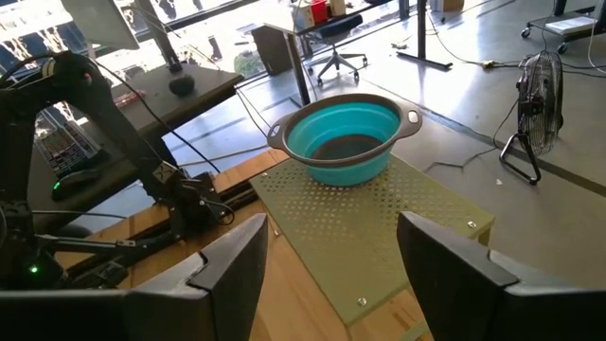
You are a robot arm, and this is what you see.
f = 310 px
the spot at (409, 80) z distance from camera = 2.971m
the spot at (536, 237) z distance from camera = 1.449m
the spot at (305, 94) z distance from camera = 2.860m
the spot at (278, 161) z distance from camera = 0.852m
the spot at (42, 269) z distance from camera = 0.448m
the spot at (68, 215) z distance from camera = 0.793m
